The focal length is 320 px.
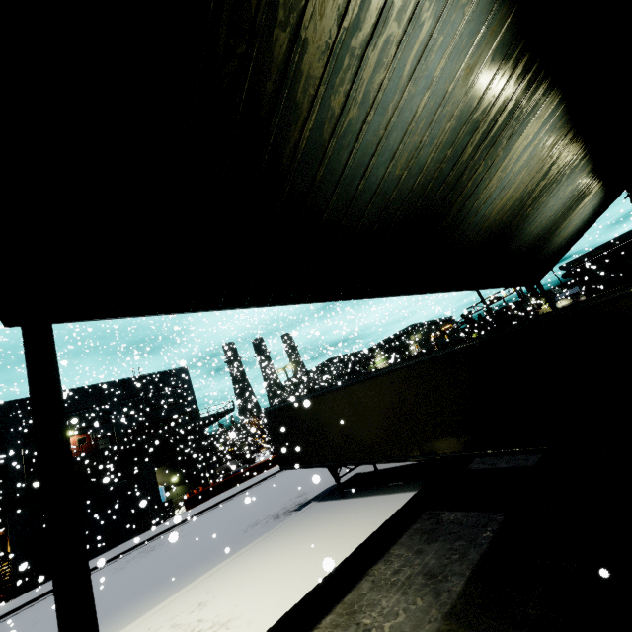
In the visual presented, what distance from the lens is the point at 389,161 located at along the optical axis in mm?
5234

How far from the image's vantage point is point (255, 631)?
5.79 m

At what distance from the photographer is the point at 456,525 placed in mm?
7828

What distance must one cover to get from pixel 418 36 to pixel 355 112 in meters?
1.18

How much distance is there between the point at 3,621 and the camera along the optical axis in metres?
16.1

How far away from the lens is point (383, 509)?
909 cm

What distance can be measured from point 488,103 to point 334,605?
33.6ft

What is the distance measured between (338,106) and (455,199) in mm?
4376

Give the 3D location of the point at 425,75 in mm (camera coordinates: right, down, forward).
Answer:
(1561, -3439, 4520)

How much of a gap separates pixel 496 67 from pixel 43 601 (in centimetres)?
2834

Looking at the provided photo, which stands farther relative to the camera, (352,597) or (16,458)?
(16,458)

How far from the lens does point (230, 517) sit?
715 inches

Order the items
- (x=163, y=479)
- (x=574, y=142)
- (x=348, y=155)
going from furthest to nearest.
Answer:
1. (x=163, y=479)
2. (x=574, y=142)
3. (x=348, y=155)

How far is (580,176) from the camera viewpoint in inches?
441

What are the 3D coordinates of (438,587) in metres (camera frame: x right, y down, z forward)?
(2.33, 5.14, 6.00)

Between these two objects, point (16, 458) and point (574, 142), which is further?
point (16, 458)

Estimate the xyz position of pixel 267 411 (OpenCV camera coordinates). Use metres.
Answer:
(-2.30, 4.48, 14.84)

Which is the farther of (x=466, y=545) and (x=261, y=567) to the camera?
(x=261, y=567)

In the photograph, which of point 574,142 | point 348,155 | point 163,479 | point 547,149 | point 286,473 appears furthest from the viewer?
point 163,479

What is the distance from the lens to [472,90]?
5.27 metres

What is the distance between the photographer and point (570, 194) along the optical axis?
11875 mm

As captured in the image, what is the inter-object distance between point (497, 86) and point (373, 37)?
3.19 m

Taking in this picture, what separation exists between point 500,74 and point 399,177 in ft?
7.74
